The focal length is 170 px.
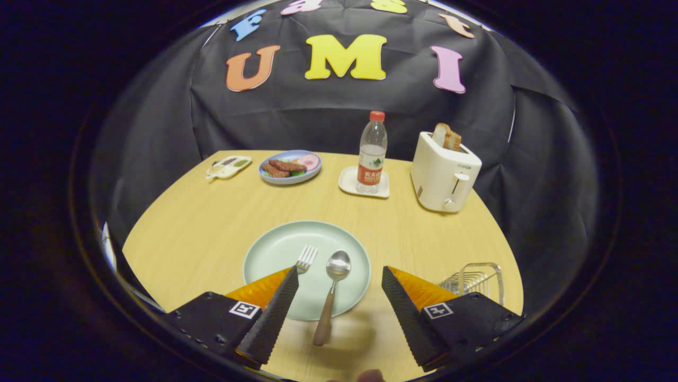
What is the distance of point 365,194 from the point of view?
0.419m

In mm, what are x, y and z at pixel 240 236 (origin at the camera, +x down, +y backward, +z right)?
(99, -295, -214)

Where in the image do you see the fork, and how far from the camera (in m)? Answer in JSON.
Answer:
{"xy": [306, 258], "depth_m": 0.260}

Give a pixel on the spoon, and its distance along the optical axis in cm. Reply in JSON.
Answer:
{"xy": [332, 289], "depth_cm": 21.1}

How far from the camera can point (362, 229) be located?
32.9 centimetres

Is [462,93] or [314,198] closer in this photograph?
[314,198]

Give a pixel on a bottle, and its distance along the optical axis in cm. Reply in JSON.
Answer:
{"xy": [372, 151], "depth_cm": 34.9}

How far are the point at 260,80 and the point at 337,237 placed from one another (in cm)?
83.5

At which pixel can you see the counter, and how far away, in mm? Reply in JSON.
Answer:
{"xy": [201, 223], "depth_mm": 309}

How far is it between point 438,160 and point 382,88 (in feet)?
1.597

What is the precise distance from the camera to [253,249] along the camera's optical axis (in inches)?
9.69

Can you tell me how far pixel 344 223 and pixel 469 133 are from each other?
77.1cm

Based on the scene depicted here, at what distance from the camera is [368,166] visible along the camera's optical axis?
1.230 feet

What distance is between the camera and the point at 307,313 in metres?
0.175

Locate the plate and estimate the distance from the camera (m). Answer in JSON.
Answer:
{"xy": [275, 246], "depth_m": 0.271}

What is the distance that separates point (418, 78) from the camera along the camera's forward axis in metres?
0.502

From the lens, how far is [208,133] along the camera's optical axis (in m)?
0.672

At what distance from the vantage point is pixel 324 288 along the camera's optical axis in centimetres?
21.5

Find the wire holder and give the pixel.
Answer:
[479,278]

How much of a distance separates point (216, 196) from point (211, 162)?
0.361 m

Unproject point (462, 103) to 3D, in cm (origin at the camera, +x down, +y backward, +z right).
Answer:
(-47.9, -52.3, 54.3)

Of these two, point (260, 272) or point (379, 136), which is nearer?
point (260, 272)

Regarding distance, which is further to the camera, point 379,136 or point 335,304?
point 379,136
